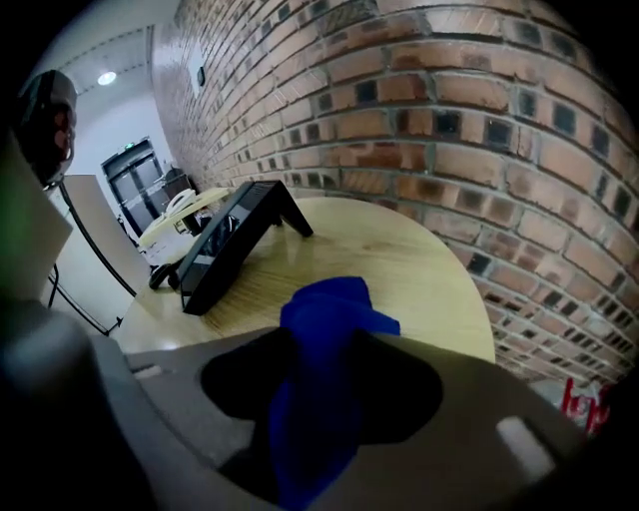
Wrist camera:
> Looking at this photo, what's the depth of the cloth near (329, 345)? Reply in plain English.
Around 9.2 centimeters.
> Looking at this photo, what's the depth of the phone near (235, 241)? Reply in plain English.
Around 15.7 centimeters.
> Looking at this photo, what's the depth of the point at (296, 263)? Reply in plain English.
Around 20.5 centimeters.
